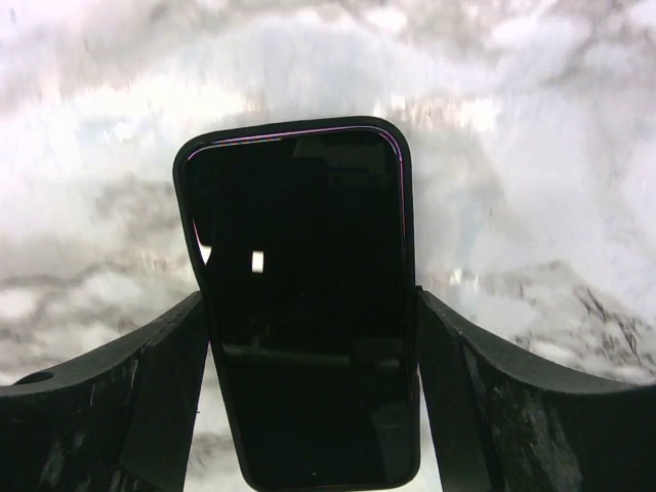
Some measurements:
The spot at x=420, y=56 sits 0.129 m from the camera.
The distance between the lens and the spot at x=509, y=183 is 0.142 m.
From the lens, the spot at x=269, y=342 is about 0.149 m away.
The z-distance from the camera to the spot at x=489, y=190 is 0.143 m.
Going straight from the spot at x=243, y=230 to the spot at x=526, y=109 covers 0.104 m.
The distance between the lens and the spot at x=526, y=109 is 0.134 m.
The scene depth at the spot at x=243, y=230 is 0.137 m.
